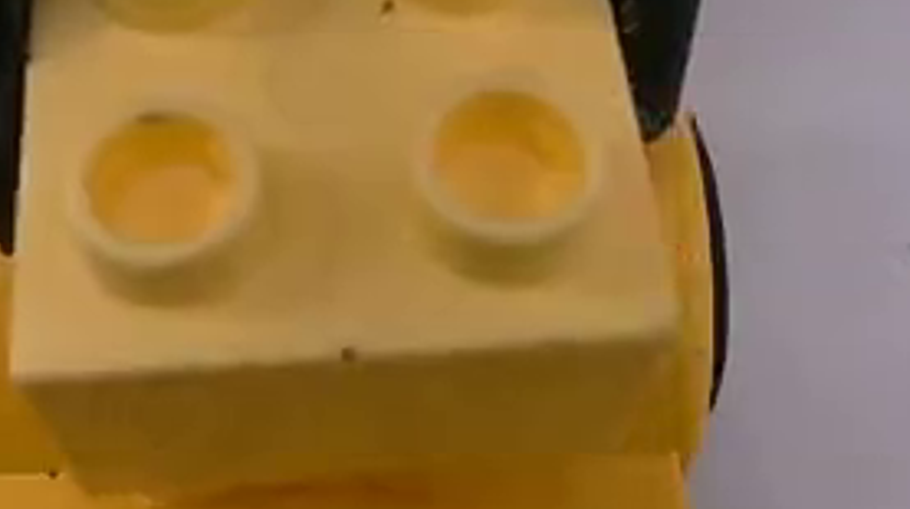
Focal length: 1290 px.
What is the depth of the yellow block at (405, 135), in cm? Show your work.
True size ≈ 3.2 cm
Endpoints: (24, 161), (631, 121)
Size in the image = √((631 − 24)² + (161 − 121)²) = 608 px
Distance from the camera = focal length × true size ÷ size in the image = 1290 × 3.2 ÷ 608 = 6.8 cm
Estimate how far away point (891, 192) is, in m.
0.121
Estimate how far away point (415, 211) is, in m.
0.064
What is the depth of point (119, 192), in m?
0.066
